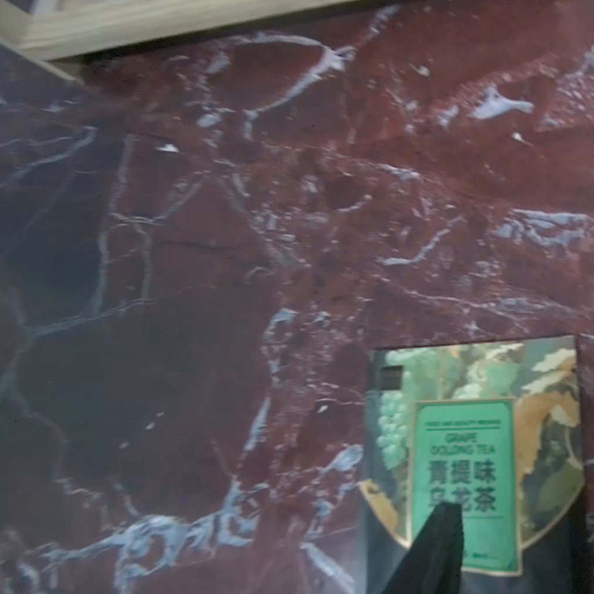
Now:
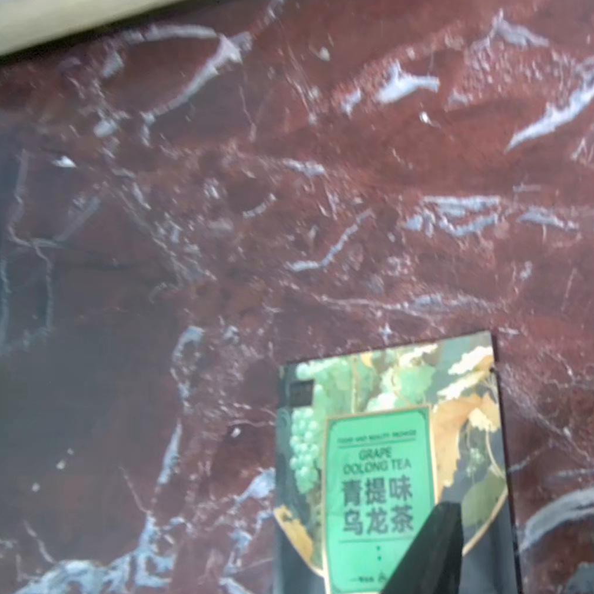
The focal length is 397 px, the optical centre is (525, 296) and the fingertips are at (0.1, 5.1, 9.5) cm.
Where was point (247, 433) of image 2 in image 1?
[334, 410]
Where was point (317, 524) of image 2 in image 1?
[403, 498]
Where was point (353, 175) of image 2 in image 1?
[447, 182]
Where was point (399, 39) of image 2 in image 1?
[496, 63]
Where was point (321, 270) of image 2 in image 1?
[411, 267]
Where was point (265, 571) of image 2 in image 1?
[346, 539]
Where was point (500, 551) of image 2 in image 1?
[575, 537]
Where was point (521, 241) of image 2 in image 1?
out of view
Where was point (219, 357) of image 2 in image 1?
[310, 339]
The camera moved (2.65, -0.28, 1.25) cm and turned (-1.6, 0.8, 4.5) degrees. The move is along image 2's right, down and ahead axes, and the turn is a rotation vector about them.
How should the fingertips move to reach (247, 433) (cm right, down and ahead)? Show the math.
Match in image 1: (334, 410)
Lens distortion: small
Corrected for the turn = (334, 410) rotated by (1.6, -0.8, -4.5) degrees = (338, 414)
Disparity in x = 338 - 247 = 91 px
Pixels from centre = 338 - 525 = -187 px
Depth = (focal length * move right - pixels from centre * move ahead) / disparity = (397 * 2.65 - (-187) * 1.25) / 91 = (1052.05 - (-233.75)) / 91 = 1285.8 / 91 = 14.1 cm
Right of the camera: about -9.9 cm
Down from the camera: about 4.5 cm
From the fingertips = (right, down, depth) - fingertips = (-9.9, 4.5, 14.1) - (0.1, 5.1, 9.5) = (-10.0, -0.6, 4.6) cm
Between the fingers? no
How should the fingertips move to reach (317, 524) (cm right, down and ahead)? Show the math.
Match in image 1: (403, 498)
Lens distortion: small
Corrected for the turn = (403, 498) rotated by (1.6, -0.8, -4.5) degrees = (414, 494)
Disparity in x = 414 - 317 = 97 px
Pixels from centre = 414 - 525 = -111 px
Depth = (focal length * move right - pixels from centre * move ahead) / disparity = (397 * 2.65 - (-111) * 1.25) / 97 = (1052.05 - (-138.75)) / 97 = 1190.8 / 97 = 12.3 cm
Right of the camera: about -6.5 cm
Down from the camera: about 6.6 cm
From the fingertips = (right, down, depth) - fingertips = (-6.5, 6.6, 12.3) - (0.1, 5.1, 9.5) = (-6.6, 1.5, 2.8) cm
Between the fingers? no
